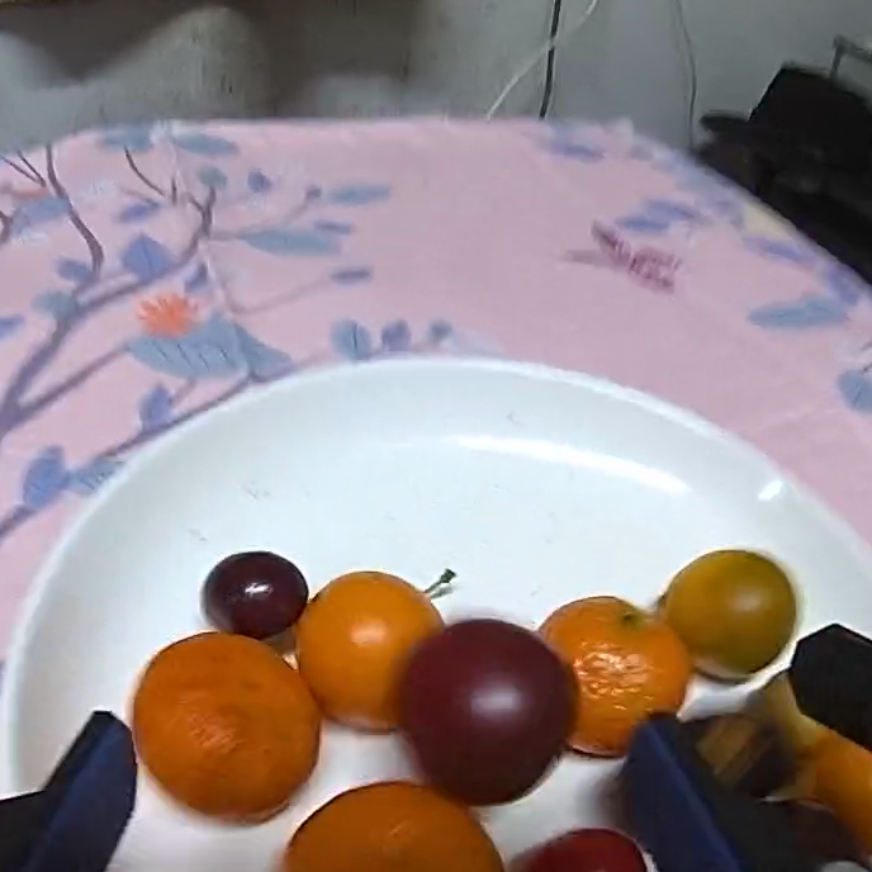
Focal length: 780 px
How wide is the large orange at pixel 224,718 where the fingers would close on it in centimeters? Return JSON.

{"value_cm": 4.2}

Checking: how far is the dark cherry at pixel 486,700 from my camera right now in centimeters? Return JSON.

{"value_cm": 15.9}

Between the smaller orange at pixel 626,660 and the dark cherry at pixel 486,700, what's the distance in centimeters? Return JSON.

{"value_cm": 4.3}

